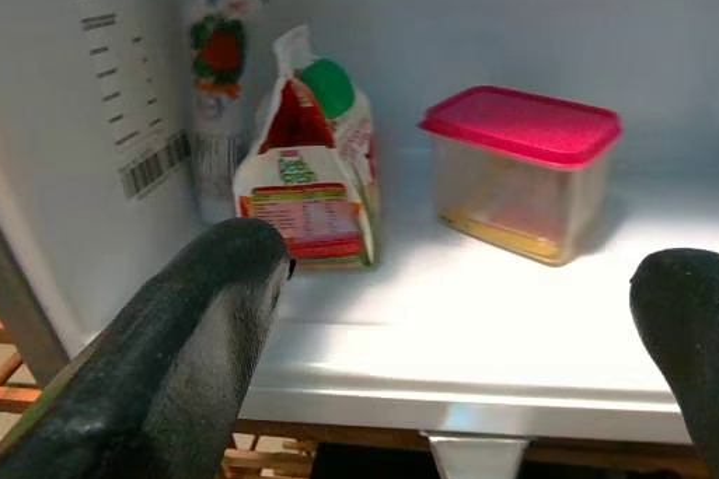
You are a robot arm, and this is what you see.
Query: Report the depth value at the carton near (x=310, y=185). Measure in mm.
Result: It's about 278 mm away.
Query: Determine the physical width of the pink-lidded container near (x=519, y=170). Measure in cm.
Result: About 9.1 cm, judging by the image.
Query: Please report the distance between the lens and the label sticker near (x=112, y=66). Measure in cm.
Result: Its depth is about 26.0 cm.
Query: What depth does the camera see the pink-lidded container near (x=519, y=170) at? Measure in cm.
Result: The depth is 27.6 cm.
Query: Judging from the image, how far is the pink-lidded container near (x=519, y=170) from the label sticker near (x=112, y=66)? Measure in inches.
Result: That's roughly 7.7 in.
